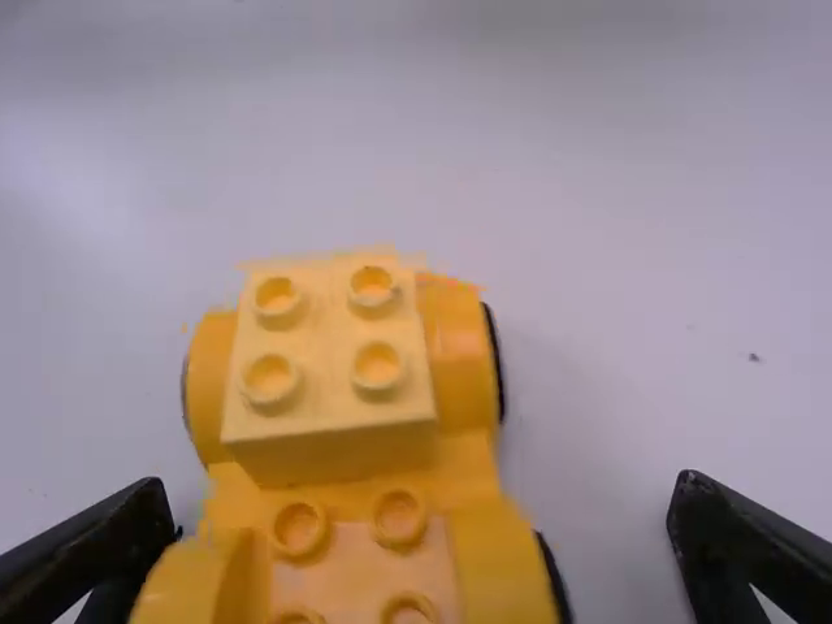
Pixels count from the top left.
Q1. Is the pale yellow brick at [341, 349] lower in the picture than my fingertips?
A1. No

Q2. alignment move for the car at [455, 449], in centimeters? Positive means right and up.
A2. (+0.6, +1.5)

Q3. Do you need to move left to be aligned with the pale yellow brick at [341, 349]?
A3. Yes

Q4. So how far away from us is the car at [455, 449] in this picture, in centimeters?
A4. 8.7

